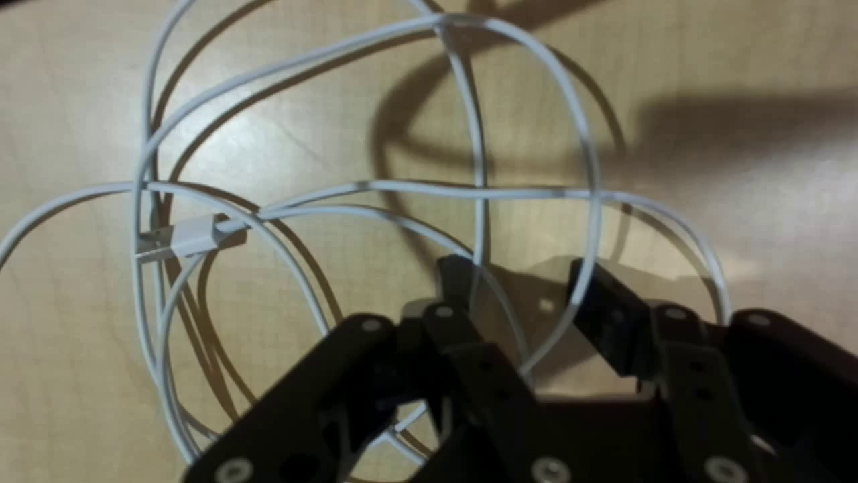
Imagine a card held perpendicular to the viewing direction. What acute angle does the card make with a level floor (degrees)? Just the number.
11
